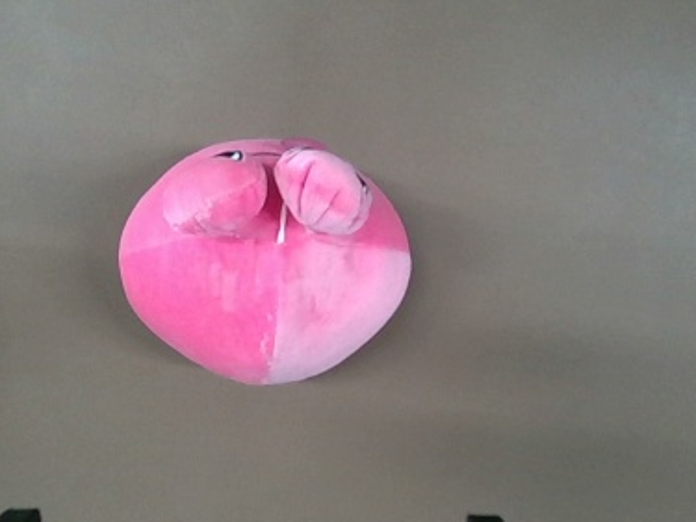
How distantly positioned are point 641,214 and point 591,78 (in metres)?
0.110

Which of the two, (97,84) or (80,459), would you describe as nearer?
(97,84)

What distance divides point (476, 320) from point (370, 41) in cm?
22.5

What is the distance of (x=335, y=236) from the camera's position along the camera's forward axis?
1.378ft

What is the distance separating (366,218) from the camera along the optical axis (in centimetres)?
40.5

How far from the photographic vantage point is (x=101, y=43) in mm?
513

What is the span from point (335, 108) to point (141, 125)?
0.469ft

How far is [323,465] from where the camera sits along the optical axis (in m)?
0.571

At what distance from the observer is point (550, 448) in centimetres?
58.1

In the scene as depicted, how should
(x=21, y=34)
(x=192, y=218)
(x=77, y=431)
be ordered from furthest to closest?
(x=77, y=431) > (x=21, y=34) > (x=192, y=218)

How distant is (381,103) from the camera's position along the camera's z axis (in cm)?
53.4

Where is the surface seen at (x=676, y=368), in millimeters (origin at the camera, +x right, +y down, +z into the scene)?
(259, 85, 579)

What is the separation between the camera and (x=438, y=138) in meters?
0.540

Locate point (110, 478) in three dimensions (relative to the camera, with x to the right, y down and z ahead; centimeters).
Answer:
(-19.0, 17.4, 56.1)

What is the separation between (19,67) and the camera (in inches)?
20.15

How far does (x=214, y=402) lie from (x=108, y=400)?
8.3 centimetres

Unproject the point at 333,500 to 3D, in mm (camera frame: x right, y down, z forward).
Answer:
(-12, 193, 575)

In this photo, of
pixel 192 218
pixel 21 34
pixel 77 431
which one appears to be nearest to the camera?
pixel 192 218

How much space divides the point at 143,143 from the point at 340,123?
0.480 ft

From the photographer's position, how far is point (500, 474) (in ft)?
1.908

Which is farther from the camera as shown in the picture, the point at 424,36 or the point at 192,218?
the point at 424,36

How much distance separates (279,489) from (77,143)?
0.310 meters
